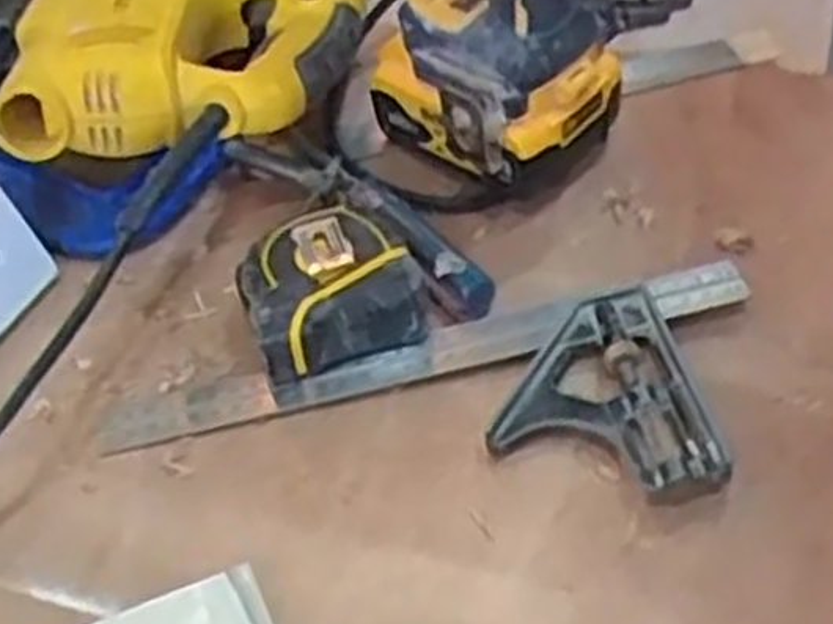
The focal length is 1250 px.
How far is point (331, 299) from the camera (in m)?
0.560
